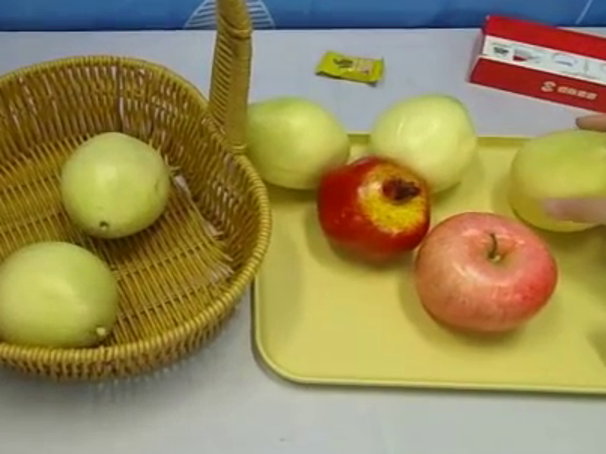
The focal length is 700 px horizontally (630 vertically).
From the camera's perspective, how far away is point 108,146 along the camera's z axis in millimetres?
449

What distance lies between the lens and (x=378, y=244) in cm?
47.6

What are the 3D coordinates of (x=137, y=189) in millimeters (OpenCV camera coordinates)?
(-106, -26, 443)

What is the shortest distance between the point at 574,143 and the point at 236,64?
0.237 meters

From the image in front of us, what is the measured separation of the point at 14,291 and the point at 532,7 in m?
0.547

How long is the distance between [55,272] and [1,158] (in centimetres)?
16.3

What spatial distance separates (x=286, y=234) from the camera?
20.30 inches

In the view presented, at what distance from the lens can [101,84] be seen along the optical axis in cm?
50.2

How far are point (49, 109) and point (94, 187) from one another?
119 millimetres

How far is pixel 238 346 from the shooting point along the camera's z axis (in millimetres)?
464

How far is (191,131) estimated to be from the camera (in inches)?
19.57

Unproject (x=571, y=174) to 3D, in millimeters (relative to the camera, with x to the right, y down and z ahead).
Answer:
(169, -40, 489)

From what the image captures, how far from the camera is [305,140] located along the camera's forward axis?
1.596ft

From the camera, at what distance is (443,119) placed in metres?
0.506

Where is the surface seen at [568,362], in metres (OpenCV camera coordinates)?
(0.160, 0.091, 0.487)

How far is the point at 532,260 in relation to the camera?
44.8cm
